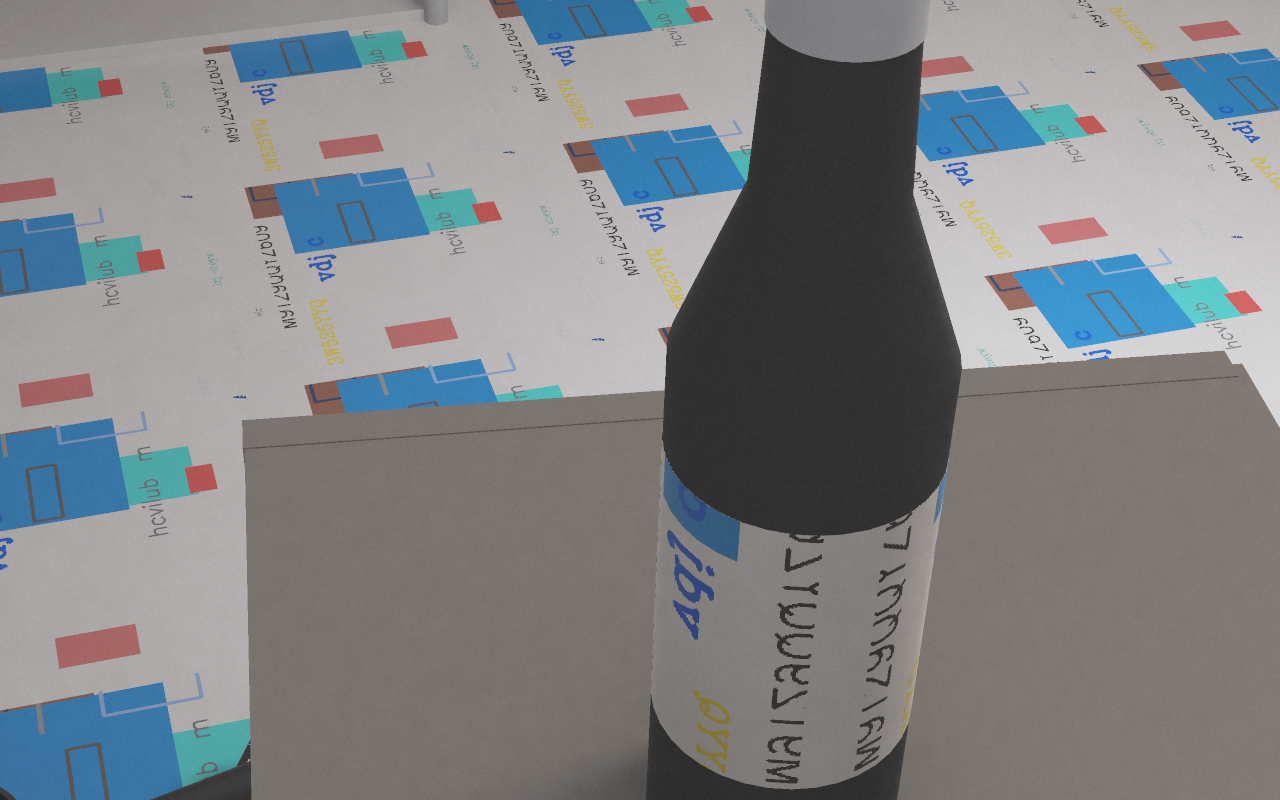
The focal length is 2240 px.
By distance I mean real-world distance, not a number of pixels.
The Euclidean distance from the spot at pixel (642,696) to the spot at pixel (662,792) measures five centimetres.
The direct distance between the spot at pixel (21,542) and the spot at pixel (226,573) works out to fourteen centimetres.
From the spot at pixel (156,422) to the spot at pixel (1216,83) it is ninety-seven centimetres.
The depth at the spot at pixel (662,792) is fifty-two centimetres.
The estimated depth of the spot at pixel (1216,83) from the camera is one hundred ninety-four centimetres.
Between the spot at pixel (156,422) and the spot at pixel (910,599), the one more in the foreground is the spot at pixel (910,599).
The depth at the spot at pixel (21,542) is one hundred forty-four centimetres.
The depth of the spot at pixel (642,696) is fifty-seven centimetres.
